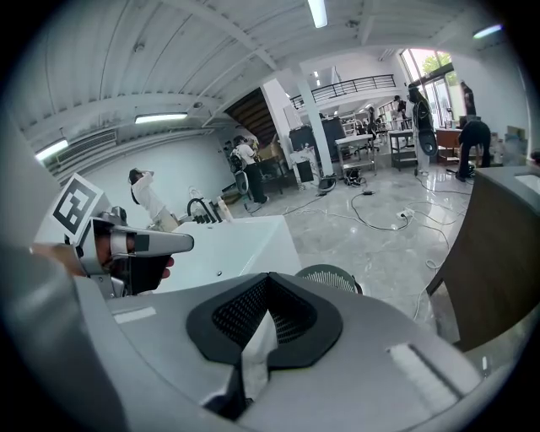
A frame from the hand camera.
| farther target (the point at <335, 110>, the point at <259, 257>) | the point at <335, 110> |
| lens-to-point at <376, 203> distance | 1.33 m |
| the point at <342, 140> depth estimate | 2.07 m |
